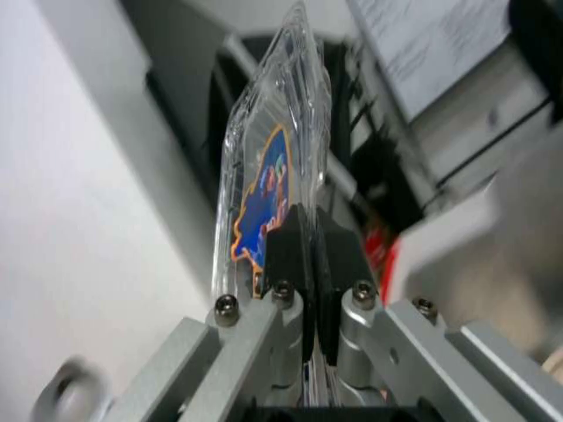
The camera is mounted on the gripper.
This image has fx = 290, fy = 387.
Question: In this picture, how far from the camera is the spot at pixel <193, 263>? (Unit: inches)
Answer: 30.9 inches

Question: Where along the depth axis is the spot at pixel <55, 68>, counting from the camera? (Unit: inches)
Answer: 27.3 inches

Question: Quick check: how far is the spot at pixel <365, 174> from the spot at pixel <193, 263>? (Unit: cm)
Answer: 196.1 centimeters

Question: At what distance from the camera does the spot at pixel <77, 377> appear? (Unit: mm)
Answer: 562 millimeters

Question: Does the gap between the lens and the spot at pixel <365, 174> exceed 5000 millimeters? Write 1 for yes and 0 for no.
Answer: 0

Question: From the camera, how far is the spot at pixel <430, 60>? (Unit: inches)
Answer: 83.8 inches

